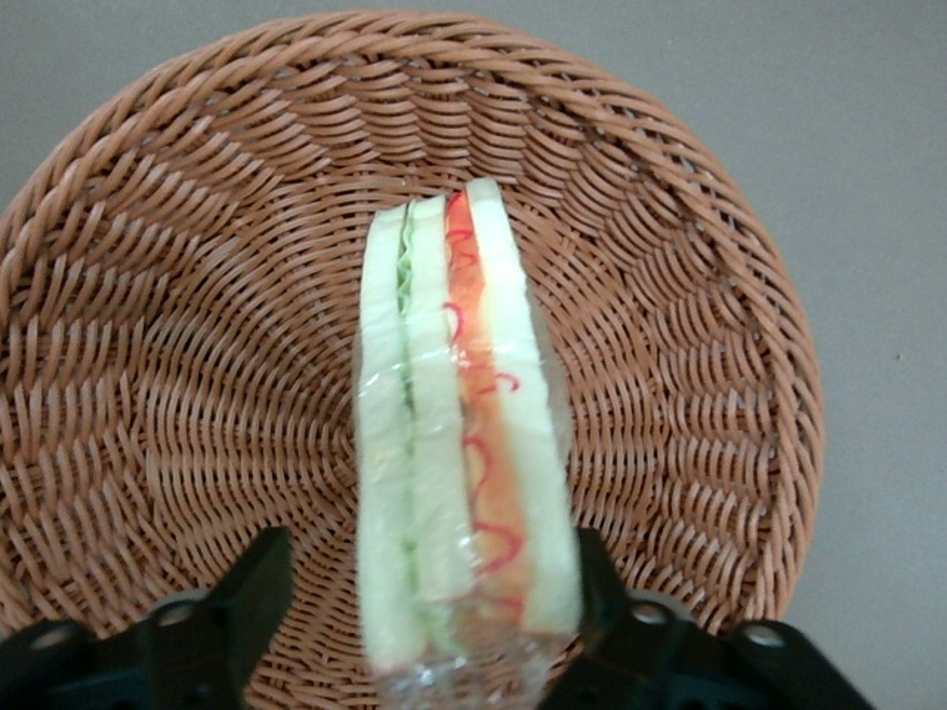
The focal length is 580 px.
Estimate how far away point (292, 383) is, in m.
0.23
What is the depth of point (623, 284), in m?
0.23
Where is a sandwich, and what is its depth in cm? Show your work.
Location: (463, 488)
Edges: (357, 451), (567, 441)
Size in pixels = sqrt((567 - 357)^2 + (451 - 441)^2) = 210 px
Actual size: about 5.2 cm
Depth = focal length * actual size / size in pixels = 580 * 5.2 / 210 = 14.4 cm
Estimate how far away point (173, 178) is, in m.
0.20
